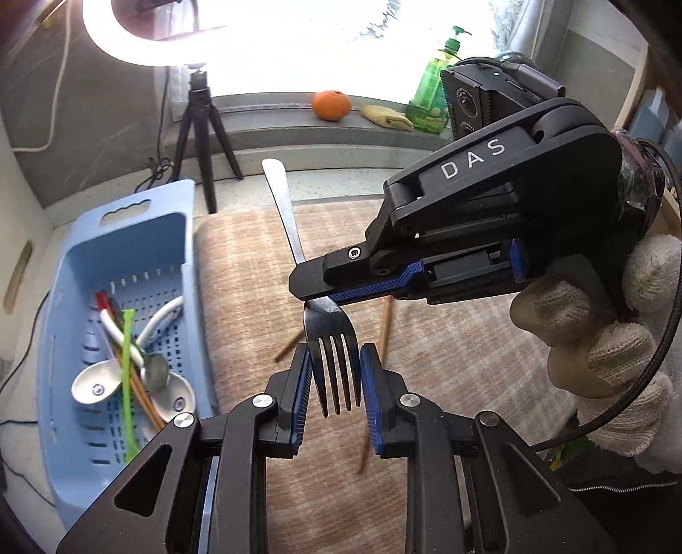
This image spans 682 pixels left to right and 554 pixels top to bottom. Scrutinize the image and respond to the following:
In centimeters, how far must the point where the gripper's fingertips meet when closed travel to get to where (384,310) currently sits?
13.2

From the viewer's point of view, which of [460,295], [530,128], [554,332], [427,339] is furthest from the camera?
[427,339]

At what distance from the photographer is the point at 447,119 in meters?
0.470

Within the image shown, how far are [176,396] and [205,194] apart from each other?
270mm

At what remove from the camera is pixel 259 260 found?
26.1cm

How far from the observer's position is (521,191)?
0.061m

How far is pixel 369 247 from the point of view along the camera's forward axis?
0.099 m

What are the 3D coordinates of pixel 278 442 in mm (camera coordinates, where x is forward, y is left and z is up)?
(65, 17, -46)

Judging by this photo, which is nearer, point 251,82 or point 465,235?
point 465,235

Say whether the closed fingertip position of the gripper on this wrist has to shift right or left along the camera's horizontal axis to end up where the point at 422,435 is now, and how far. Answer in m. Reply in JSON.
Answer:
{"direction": "right", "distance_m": 0.024}

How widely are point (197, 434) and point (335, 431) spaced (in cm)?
14.4

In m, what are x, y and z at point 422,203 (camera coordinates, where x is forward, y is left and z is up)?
(0.071, -0.025, 0.023)

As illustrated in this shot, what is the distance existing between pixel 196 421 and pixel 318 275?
3.10 inches

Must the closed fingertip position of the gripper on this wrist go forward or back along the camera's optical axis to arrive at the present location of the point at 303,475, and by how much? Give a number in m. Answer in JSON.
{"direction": "forward", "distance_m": 0.024}

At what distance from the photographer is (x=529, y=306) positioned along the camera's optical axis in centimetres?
7.9

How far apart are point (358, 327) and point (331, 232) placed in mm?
121

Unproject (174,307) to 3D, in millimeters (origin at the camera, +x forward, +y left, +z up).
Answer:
(223, 159, -24)

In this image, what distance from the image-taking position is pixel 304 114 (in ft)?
1.389

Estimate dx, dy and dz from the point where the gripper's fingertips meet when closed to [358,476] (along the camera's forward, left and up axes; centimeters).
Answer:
(3.1, -1.7, -11.5)

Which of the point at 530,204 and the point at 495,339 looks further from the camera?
the point at 495,339

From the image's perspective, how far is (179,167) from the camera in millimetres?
326

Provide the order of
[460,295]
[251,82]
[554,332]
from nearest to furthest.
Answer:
1. [554,332]
2. [460,295]
3. [251,82]

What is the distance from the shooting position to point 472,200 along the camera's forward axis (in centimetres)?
7.1

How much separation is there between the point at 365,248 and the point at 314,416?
0.147 m

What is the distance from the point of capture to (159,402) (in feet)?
0.552

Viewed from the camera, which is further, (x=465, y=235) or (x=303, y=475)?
(x=303, y=475)

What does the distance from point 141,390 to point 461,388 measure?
0.969 feet
